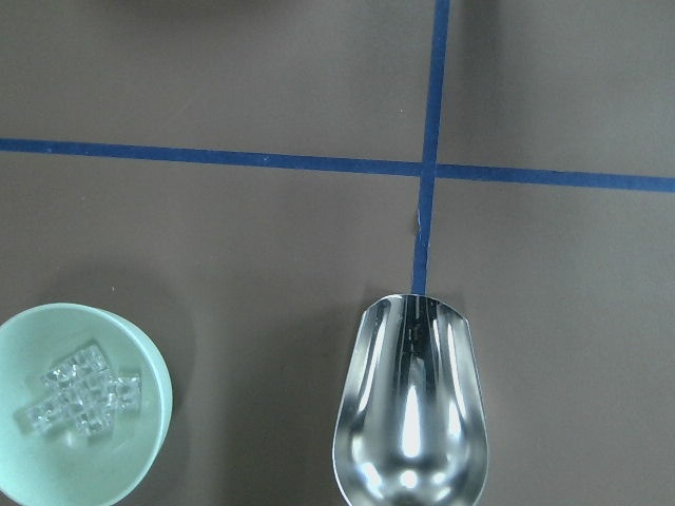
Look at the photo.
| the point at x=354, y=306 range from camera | 35.1 cm. |
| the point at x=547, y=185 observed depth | 34.0 cm. |
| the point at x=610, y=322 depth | 33.5 cm. |
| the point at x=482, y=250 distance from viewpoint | 34.4 cm. |
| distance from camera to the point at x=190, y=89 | 36.6 cm. |
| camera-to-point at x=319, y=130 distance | 35.6 cm. |
